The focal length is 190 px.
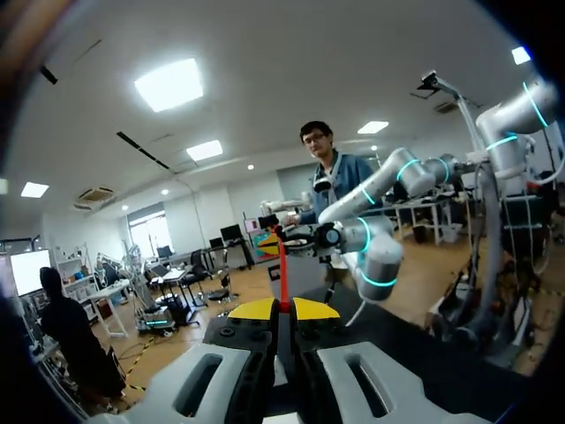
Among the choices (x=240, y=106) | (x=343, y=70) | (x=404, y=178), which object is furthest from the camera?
(x=240, y=106)

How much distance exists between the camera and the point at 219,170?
404.0 cm

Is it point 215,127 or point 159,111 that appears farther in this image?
point 215,127

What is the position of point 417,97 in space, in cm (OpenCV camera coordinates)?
(258.1, -240.0, 243.5)

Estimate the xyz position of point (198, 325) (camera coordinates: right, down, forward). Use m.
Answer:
(-1.230, 1.484, 2.075)

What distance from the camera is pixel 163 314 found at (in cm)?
189.6

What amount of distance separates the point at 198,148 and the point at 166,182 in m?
1.381

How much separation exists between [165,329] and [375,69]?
4.554m

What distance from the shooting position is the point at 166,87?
1.133 metres

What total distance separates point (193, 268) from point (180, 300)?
2.047 feet

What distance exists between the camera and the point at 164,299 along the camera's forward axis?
203.6 centimetres

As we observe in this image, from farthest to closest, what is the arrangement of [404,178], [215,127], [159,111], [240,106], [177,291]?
1. [177,291]
2. [215,127]
3. [240,106]
4. [159,111]
5. [404,178]

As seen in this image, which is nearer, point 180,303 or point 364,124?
point 180,303

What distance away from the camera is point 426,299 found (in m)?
1.387

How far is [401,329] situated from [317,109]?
10.358 feet

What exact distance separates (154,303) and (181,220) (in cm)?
306.1

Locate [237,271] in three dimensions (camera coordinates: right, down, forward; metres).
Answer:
(-1.266, 1.372, 4.590)

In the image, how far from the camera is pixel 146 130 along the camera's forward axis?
1.649 meters

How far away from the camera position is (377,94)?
239.9 centimetres

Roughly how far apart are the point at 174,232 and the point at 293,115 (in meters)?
4.414

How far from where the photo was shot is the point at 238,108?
2.110 m

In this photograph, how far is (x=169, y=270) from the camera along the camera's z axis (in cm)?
233.4

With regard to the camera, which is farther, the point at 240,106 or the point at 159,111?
the point at 240,106
